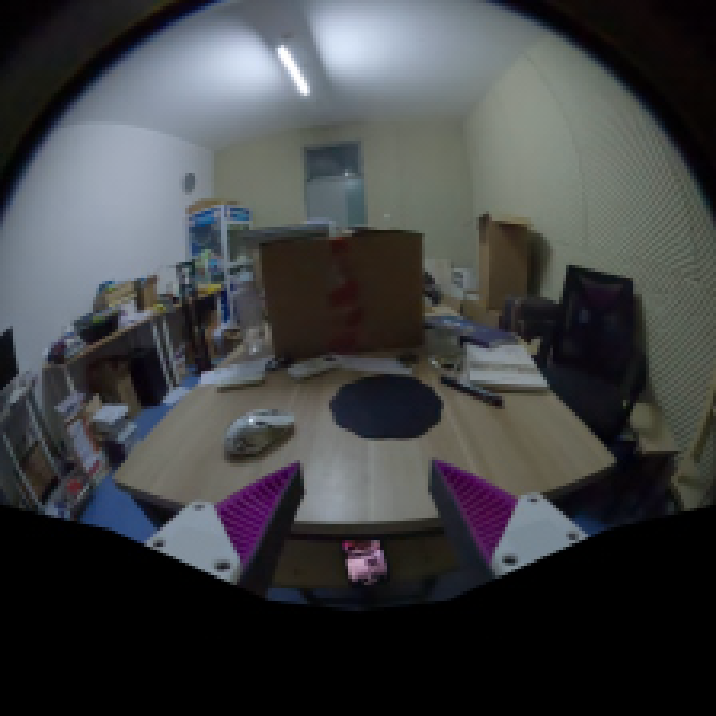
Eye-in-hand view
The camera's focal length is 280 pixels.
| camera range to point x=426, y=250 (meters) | 3.725 |
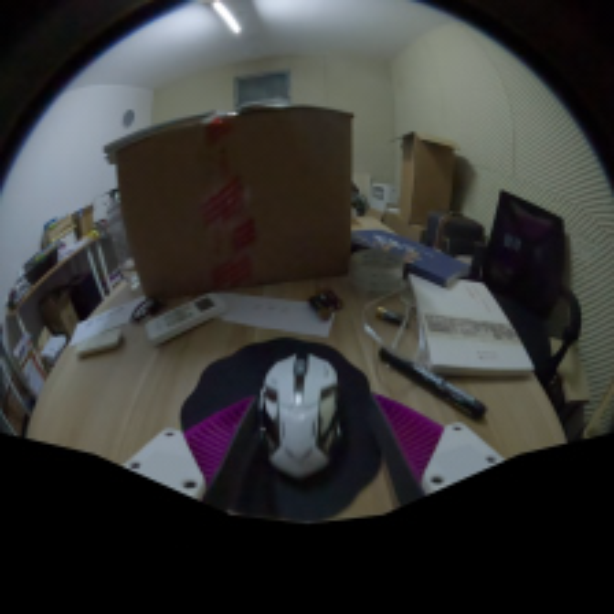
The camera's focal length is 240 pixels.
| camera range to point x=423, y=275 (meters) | 0.405 |
